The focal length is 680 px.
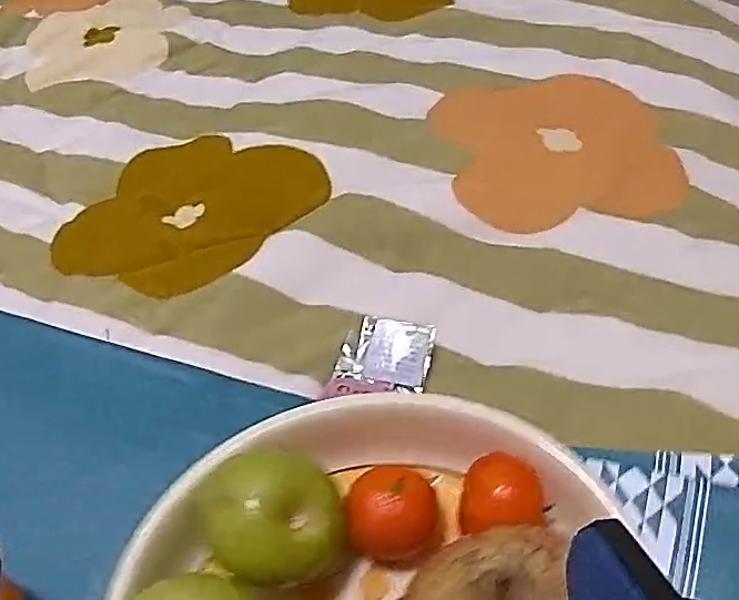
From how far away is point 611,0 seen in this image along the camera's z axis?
886 millimetres

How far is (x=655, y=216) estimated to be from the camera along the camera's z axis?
63.9cm

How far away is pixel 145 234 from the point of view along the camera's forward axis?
68.1cm

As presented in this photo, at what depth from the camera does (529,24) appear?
86.5cm

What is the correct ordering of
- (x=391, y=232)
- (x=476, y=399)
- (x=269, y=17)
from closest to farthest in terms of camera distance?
(x=476, y=399) → (x=391, y=232) → (x=269, y=17)

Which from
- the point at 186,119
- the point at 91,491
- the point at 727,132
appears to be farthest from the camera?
the point at 186,119

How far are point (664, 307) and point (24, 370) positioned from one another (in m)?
0.507

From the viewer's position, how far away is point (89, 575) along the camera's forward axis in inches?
10.24

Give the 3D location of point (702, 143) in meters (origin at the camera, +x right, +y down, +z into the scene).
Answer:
(0.386, -0.180, 0.700)

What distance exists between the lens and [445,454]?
0.892 ft

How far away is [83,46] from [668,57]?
0.855 meters

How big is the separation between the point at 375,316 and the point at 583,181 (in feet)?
0.895

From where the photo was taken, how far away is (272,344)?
0.565 meters

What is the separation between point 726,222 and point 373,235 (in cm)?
36.2

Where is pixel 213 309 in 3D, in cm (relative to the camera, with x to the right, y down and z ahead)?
(-13.6, 0.8, 58.4)

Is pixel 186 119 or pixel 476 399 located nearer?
pixel 476 399

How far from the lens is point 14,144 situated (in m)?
0.831

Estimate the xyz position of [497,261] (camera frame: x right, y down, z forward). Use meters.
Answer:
(0.119, -0.036, 0.624)

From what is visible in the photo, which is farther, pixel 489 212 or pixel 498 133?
pixel 498 133

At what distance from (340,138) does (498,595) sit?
613 mm

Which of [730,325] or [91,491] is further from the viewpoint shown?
[730,325]

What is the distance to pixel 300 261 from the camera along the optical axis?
0.621 m

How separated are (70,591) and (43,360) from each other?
140 mm
